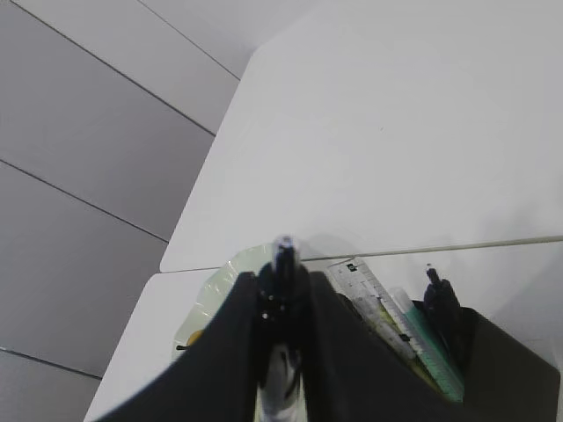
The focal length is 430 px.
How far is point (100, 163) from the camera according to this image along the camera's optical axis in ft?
4.23

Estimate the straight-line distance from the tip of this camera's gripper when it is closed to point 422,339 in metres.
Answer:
0.15

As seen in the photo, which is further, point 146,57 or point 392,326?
point 146,57

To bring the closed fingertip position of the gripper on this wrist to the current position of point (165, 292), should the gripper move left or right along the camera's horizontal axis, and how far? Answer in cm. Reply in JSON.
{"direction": "left", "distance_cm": 20.5}

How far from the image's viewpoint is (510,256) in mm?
322

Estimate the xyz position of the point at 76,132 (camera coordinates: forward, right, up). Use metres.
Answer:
(1.262, -0.603, 0.180)

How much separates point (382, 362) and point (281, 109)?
0.73 metres

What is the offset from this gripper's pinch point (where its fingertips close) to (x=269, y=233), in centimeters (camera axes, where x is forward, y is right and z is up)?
(47.7, -1.8, -2.9)

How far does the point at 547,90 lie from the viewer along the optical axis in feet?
1.23

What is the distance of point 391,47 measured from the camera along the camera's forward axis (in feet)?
1.98

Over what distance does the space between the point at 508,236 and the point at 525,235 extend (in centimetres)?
1.3

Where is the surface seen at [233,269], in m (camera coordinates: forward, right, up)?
(0.521, -0.060, -0.091)

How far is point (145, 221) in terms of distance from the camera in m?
1.34

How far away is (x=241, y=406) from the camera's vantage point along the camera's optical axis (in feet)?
0.21

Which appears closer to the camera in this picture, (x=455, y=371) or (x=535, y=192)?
(x=455, y=371)

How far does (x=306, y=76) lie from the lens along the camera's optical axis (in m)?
0.78

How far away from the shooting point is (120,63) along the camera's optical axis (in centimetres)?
135.0

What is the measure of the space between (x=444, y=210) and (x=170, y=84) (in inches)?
45.71

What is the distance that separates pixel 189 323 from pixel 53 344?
0.81m

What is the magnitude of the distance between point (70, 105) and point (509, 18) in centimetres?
118.4

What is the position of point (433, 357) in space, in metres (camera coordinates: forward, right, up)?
(0.238, 0.082, -0.089)

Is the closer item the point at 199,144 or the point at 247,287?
the point at 247,287

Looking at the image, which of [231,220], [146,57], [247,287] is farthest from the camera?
[146,57]

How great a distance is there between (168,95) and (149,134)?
0.473ft

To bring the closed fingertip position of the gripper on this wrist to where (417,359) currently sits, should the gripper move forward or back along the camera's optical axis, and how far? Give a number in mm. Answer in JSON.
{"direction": "forward", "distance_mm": 130}

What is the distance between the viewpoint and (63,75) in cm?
127.3

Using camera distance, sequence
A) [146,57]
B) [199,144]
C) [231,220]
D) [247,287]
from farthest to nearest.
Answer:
[199,144]
[146,57]
[231,220]
[247,287]
